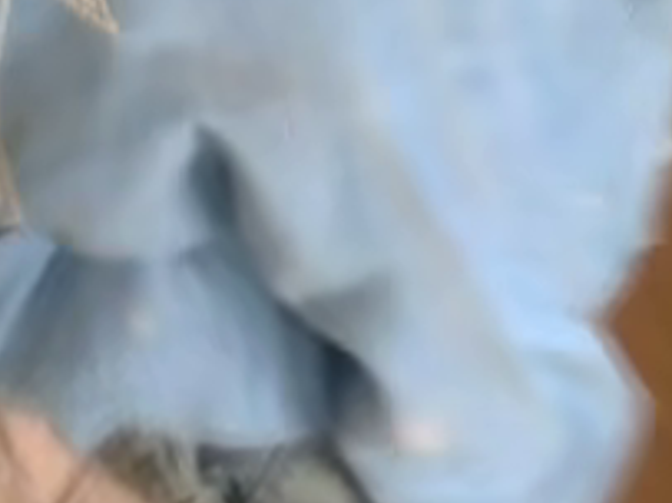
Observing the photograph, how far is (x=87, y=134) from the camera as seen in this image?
0.575 ft

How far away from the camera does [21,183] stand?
0.177 m

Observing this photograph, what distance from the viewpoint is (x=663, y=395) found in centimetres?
49.8

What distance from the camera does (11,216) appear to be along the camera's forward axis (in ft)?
0.591

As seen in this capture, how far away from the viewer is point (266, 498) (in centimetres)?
25.2
